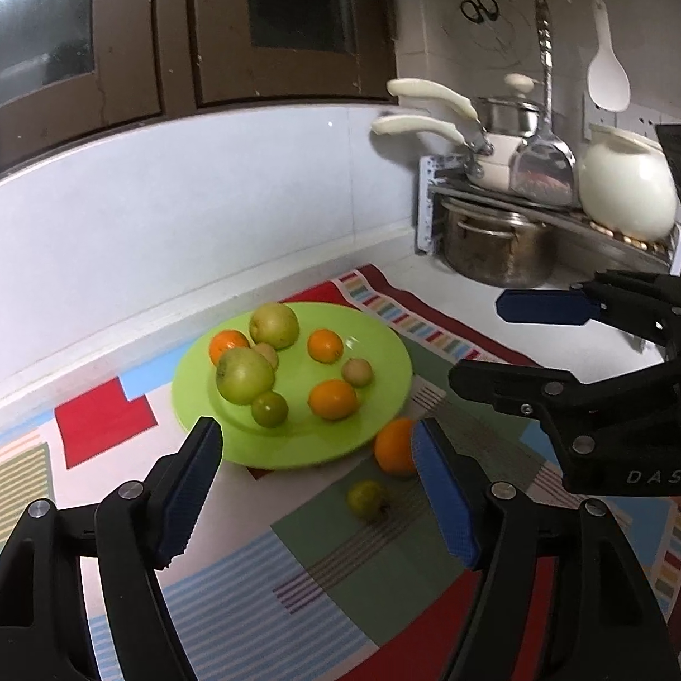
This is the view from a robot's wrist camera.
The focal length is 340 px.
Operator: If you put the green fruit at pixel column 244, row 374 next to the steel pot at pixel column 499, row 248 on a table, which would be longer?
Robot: steel pot
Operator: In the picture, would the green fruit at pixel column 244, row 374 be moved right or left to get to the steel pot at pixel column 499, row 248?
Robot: right
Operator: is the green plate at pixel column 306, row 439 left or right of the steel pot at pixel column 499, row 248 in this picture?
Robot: left
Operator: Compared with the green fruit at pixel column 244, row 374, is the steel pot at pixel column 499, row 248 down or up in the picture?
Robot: up
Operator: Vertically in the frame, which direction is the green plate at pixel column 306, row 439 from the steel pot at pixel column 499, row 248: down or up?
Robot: down
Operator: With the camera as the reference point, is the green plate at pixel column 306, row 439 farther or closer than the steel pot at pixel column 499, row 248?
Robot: closer
